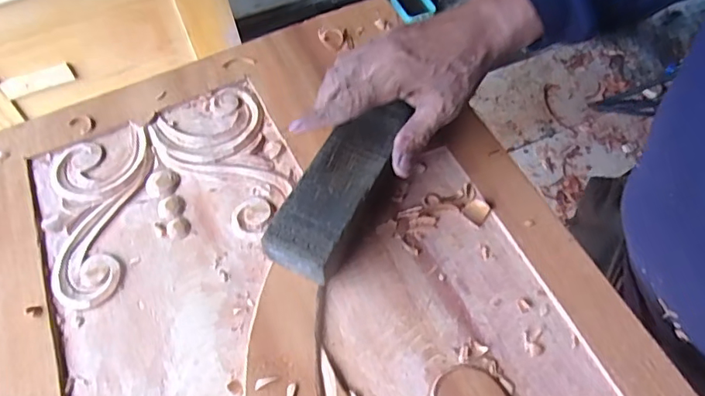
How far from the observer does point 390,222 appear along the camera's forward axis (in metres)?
0.44

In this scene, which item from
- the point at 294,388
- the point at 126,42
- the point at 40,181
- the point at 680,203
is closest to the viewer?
the point at 680,203

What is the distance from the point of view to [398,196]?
454 mm

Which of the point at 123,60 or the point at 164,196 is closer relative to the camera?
the point at 164,196

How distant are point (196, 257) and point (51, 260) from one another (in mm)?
122

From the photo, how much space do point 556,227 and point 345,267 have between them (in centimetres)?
17.8

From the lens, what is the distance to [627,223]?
1.342 ft

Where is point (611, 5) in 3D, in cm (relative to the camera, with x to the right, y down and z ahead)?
(20.6, -15.4, 41.3)

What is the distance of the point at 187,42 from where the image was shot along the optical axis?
1.29 meters

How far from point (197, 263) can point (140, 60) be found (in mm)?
1009

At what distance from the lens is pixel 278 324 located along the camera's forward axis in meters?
0.40

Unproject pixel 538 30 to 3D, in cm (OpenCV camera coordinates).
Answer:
(14.6, -13.2, 40.8)

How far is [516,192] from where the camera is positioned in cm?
45.0

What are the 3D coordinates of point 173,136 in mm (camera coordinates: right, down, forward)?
(-171, -59, 491)

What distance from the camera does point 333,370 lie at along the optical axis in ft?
1.25

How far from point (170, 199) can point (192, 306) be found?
0.10 m

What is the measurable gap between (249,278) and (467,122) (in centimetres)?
24.1

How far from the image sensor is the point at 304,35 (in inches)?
21.86

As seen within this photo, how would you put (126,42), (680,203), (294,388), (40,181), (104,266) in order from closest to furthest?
(680,203), (294,388), (104,266), (40,181), (126,42)

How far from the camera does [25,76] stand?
115.0cm

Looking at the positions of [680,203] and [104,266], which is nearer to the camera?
[680,203]

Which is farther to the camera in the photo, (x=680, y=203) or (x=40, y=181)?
(x=40, y=181)

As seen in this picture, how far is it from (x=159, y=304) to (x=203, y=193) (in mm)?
104
